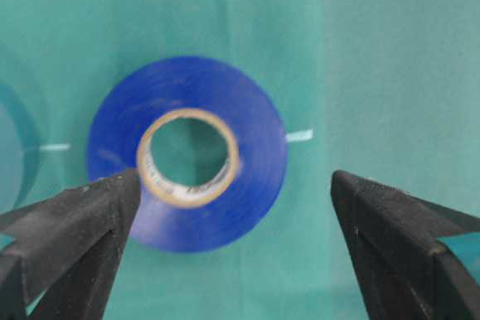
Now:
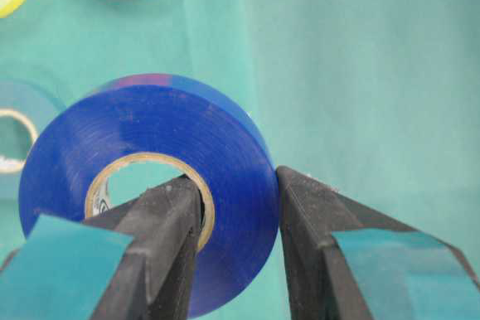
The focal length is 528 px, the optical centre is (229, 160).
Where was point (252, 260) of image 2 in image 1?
moved
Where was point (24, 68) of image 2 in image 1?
out of view
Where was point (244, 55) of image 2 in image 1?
[311, 37]
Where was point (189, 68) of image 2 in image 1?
[224, 53]
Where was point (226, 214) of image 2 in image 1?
moved
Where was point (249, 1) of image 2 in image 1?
out of view
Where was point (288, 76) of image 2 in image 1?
[373, 73]
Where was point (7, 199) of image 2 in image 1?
out of view
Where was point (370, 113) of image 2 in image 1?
out of view
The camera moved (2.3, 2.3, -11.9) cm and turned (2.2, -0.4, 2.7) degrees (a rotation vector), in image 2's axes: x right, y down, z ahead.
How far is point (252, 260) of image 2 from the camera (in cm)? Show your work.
In image 1: it moved, so can't triangulate
Depth ≈ 15.6 cm
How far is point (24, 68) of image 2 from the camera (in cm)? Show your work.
In image 1: out of view, so can't triangulate
Depth ≈ 32.6 cm
